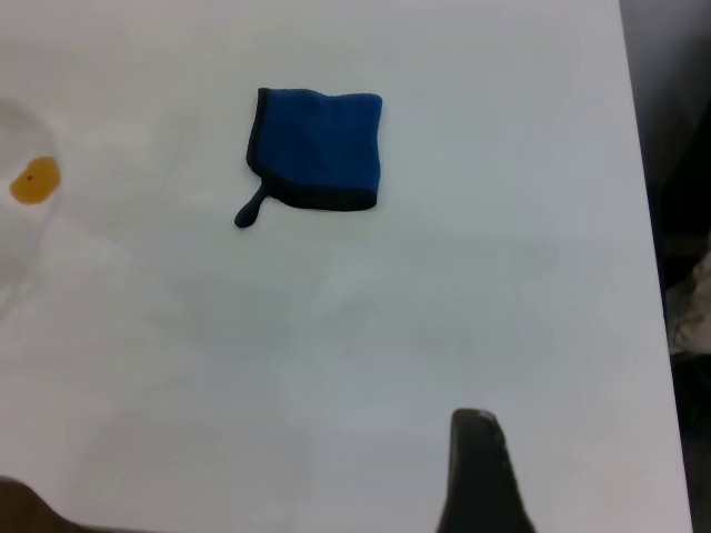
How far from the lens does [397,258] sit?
539 mm

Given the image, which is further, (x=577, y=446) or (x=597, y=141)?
(x=597, y=141)

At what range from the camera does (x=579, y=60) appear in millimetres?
647

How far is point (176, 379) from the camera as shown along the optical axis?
488mm

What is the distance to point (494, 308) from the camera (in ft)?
1.697

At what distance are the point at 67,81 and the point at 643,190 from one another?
0.522 m

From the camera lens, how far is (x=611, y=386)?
19.16 inches

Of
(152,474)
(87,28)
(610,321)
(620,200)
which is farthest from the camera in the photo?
(87,28)

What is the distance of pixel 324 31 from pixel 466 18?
0.141m

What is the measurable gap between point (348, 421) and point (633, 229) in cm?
28.2

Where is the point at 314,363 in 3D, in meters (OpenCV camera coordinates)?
(-0.025, 0.067, 0.495)

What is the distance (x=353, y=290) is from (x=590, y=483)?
0.214 metres

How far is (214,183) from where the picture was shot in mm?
574

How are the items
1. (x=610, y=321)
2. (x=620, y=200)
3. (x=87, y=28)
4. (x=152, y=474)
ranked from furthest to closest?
(x=87, y=28)
(x=620, y=200)
(x=610, y=321)
(x=152, y=474)

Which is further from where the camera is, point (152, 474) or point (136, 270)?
point (136, 270)

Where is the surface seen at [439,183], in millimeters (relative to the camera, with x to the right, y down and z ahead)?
(77, -76, 575)

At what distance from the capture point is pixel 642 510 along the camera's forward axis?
17.51 inches

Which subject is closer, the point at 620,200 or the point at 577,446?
the point at 577,446

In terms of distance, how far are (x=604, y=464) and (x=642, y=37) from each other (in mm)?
581

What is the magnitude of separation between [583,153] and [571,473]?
0.917 ft

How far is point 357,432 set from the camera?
1.541 feet

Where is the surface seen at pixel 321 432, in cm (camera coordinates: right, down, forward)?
(-1.9, 11.1, 46.9)

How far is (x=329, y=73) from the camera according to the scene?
638mm
